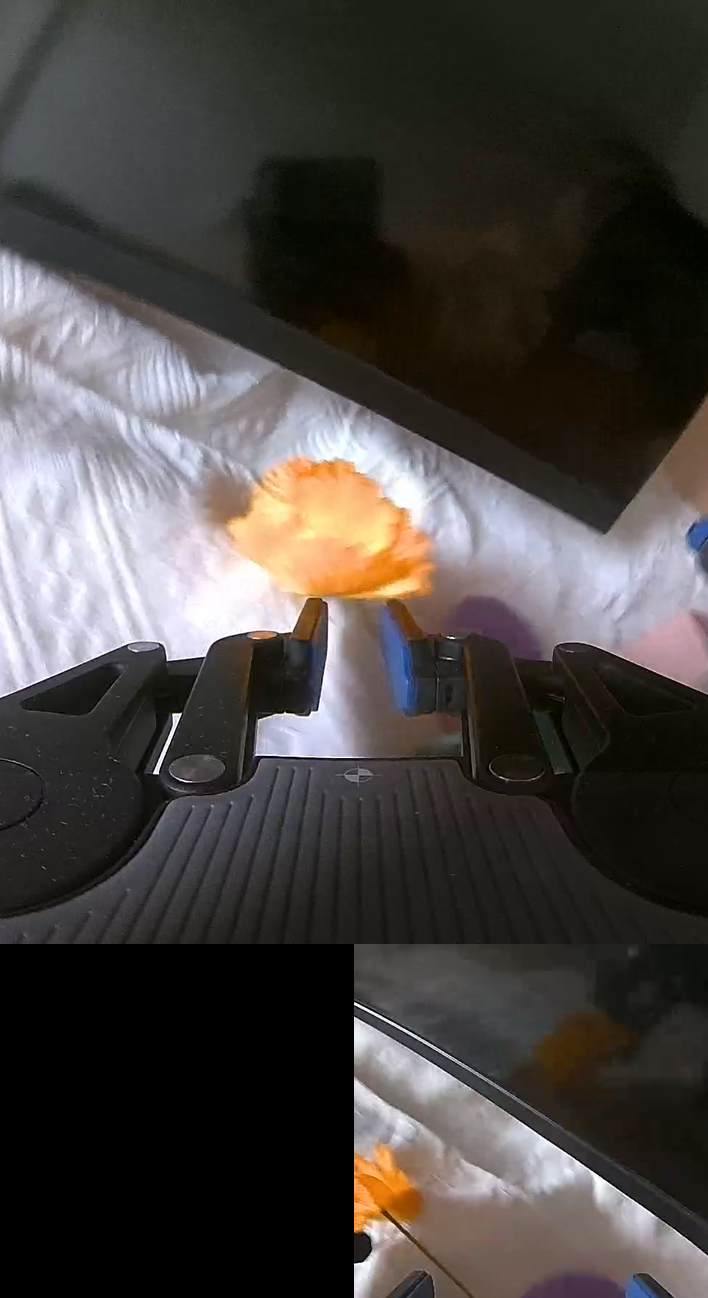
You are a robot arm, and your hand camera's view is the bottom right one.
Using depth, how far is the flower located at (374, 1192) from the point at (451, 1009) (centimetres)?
12.1 cm

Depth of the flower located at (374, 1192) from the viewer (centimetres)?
29.3 cm

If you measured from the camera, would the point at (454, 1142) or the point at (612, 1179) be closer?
The point at (612, 1179)

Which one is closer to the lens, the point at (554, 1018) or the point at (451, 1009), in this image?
The point at (554, 1018)

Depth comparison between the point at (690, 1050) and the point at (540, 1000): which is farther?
The point at (540, 1000)

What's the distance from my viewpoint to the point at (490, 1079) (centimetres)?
27.2 cm

